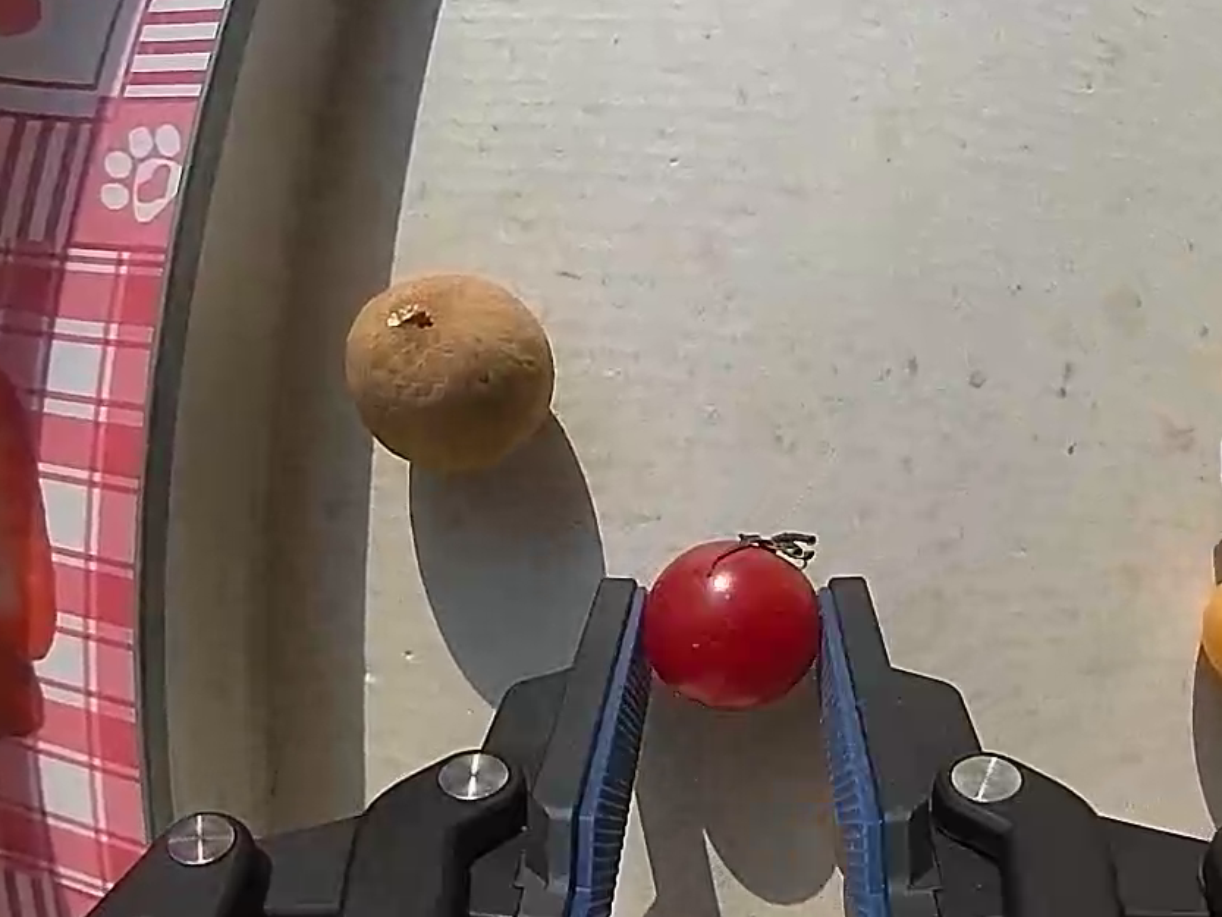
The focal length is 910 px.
Tell me how wide the brown longan is.
1.0 in
depth check: the red cherry tomato vs the white tray, which is farther
(1) the red cherry tomato (2) the white tray
2
